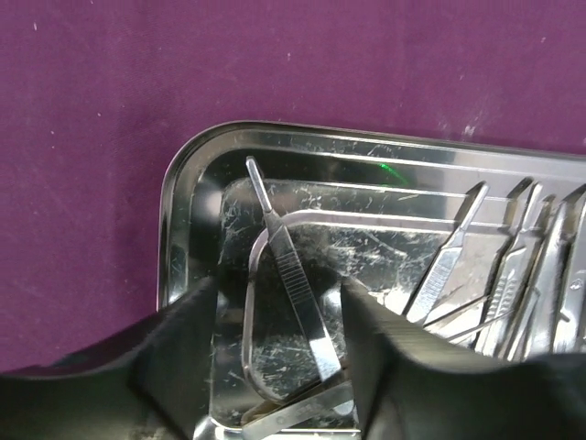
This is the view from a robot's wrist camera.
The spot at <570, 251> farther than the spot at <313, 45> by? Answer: 1.0 inches
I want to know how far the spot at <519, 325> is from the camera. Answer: 6.9 inches
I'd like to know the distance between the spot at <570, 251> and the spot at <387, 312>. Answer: 5.0 inches
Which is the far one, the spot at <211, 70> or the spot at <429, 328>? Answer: the spot at <429, 328>
